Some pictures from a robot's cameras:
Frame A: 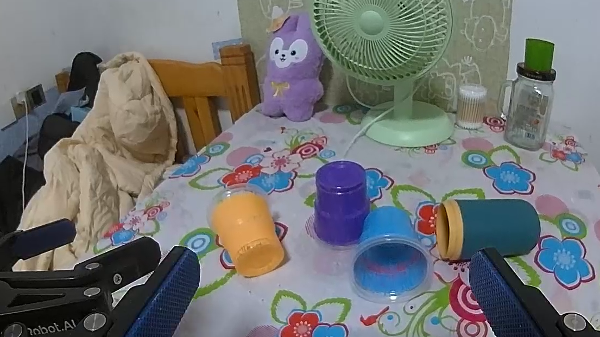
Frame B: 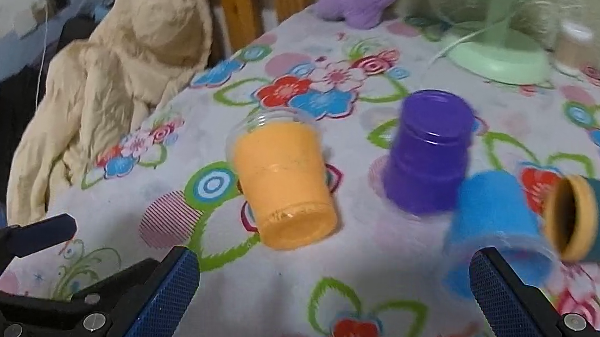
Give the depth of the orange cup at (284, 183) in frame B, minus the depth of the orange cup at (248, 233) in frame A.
-10.5 centimetres
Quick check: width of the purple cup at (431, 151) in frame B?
Approximately 5.6 centimetres
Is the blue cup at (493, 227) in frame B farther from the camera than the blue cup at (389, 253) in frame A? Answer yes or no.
No
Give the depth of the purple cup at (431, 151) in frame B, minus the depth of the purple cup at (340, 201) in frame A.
-12.8 centimetres
